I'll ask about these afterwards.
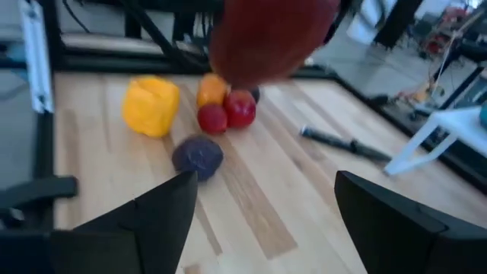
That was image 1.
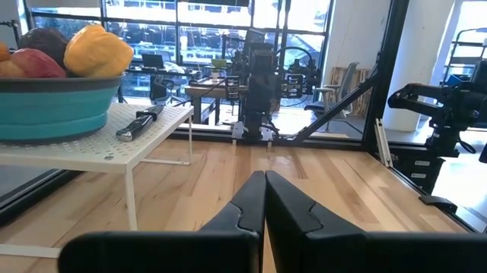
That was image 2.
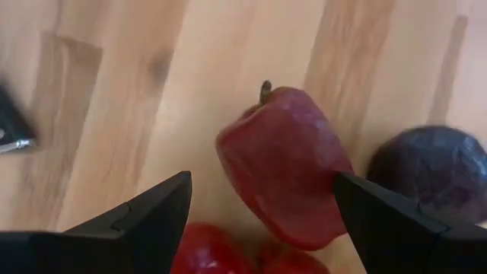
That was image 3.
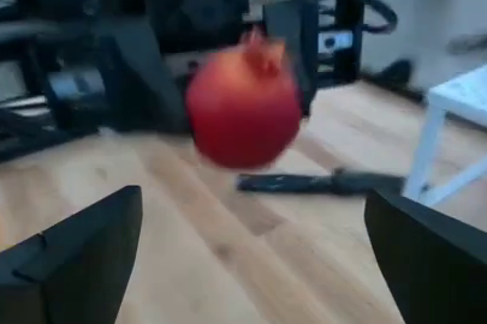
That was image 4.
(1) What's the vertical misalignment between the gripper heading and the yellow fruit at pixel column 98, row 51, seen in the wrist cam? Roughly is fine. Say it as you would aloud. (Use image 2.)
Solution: up: five centimetres
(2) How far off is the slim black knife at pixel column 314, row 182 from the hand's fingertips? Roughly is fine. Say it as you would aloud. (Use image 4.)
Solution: thirty-three centimetres
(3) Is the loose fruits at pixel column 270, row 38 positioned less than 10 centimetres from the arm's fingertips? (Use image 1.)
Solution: yes
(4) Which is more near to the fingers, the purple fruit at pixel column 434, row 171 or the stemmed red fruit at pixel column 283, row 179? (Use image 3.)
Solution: the stemmed red fruit
